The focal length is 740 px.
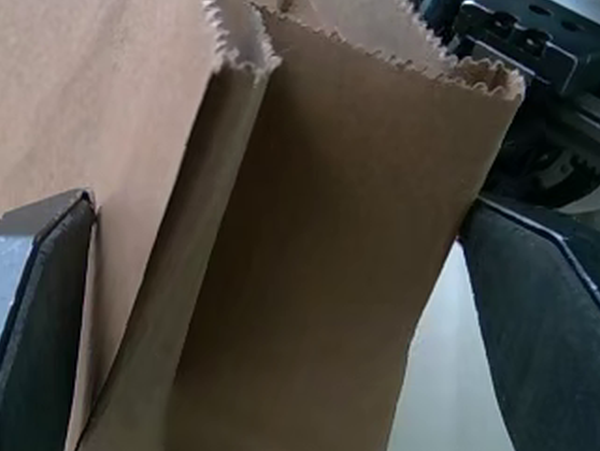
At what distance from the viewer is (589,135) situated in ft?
0.578

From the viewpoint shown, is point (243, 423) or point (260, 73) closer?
point (260, 73)

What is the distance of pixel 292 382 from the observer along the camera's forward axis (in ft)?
0.362

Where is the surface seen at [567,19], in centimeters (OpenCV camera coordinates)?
(6.5, -5.1, 18.6)

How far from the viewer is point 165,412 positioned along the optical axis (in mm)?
102

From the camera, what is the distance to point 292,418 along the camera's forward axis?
114mm

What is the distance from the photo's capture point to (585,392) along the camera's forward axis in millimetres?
74

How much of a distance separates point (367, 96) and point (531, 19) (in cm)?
10.7

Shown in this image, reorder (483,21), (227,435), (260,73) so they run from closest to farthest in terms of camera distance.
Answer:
(260,73) < (227,435) < (483,21)

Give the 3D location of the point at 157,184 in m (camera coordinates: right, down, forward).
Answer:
(-0.017, -0.005, 0.085)

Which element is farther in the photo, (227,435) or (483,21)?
(483,21)

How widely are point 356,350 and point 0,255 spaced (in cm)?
5.4

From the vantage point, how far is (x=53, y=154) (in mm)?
114

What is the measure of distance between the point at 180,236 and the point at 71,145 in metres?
0.035

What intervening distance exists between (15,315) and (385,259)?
0.168 feet

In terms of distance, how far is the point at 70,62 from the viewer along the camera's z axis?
11.4 cm

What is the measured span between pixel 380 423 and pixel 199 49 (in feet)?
0.223

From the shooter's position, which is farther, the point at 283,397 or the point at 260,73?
the point at 283,397

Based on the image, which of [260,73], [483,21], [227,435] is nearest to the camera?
[260,73]

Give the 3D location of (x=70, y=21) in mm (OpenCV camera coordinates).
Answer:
(-37, -33, 116)

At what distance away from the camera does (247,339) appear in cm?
10.4

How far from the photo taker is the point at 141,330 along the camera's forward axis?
90 mm
